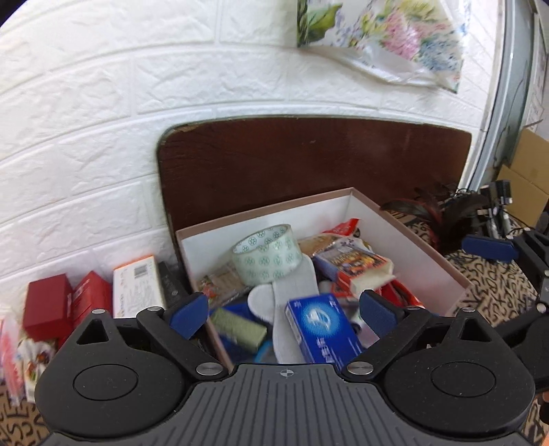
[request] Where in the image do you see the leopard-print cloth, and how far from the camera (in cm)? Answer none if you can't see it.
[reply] column 497, row 284, 42.6 centimetres
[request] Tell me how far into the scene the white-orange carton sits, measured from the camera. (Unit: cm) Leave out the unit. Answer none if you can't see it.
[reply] 27.7
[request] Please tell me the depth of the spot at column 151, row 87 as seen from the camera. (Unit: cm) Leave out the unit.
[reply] 21.7
